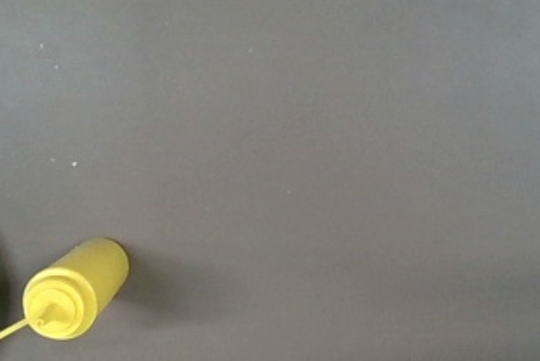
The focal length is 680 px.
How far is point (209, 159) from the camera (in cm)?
54.7
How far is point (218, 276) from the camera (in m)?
0.566
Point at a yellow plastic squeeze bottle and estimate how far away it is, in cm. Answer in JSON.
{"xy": [68, 292], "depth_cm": 41.5}
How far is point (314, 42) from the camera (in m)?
0.529
